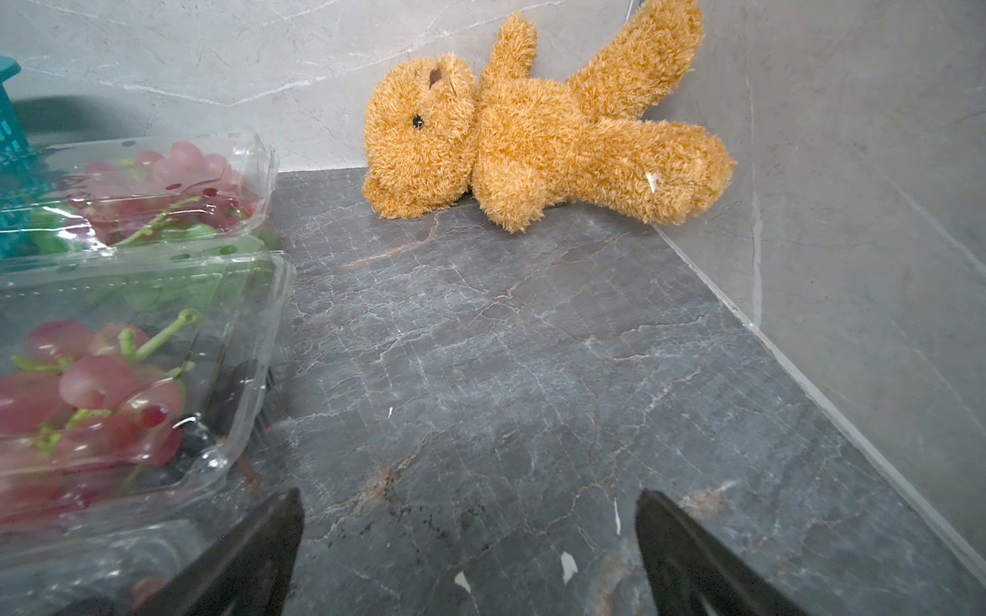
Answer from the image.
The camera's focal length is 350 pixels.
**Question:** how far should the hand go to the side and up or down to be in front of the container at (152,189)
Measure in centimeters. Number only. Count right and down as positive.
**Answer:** -19.9, -5.5

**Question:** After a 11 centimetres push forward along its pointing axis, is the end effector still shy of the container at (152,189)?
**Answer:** Yes

